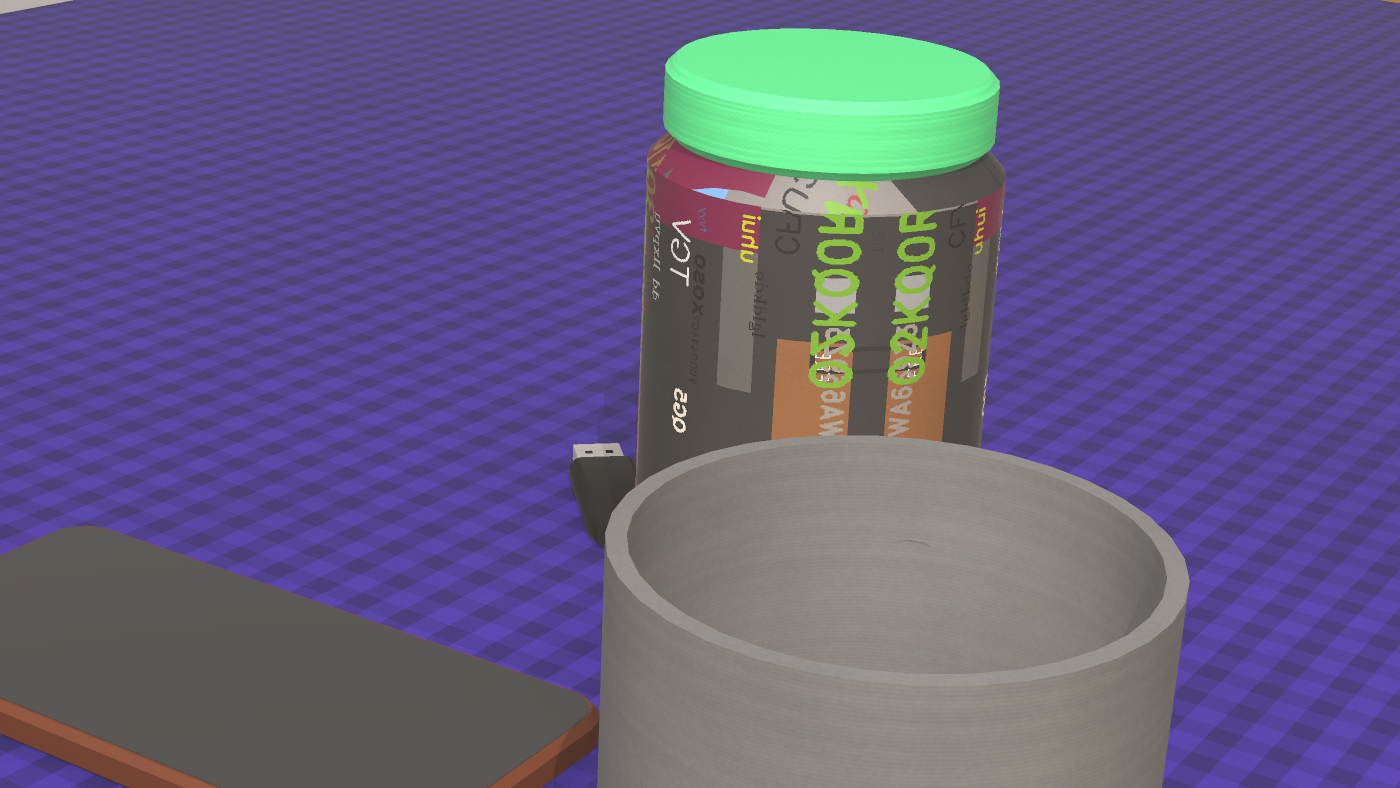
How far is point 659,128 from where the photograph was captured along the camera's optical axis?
912 millimetres

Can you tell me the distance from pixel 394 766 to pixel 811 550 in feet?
0.39

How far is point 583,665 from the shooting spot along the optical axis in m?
0.49

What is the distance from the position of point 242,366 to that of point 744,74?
0.850ft

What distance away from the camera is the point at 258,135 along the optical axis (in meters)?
0.88

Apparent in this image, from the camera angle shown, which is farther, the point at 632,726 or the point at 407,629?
the point at 407,629

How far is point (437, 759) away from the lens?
0.44 metres

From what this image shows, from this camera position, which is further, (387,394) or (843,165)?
(387,394)

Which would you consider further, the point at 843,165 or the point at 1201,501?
the point at 1201,501

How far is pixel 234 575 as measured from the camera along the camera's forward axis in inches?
19.91

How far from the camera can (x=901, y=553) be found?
357 millimetres

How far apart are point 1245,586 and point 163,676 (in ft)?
0.82

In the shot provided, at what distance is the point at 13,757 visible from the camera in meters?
0.45

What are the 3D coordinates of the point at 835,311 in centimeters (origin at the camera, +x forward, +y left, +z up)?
(42.8, -2.5, 1.5)

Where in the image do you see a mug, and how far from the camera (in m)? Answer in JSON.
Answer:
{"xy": [887, 600], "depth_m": 0.360}

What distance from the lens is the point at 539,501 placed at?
0.57 meters

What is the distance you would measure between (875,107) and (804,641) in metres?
0.11

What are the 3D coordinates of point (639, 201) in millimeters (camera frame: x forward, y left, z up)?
(816, 22, 69)
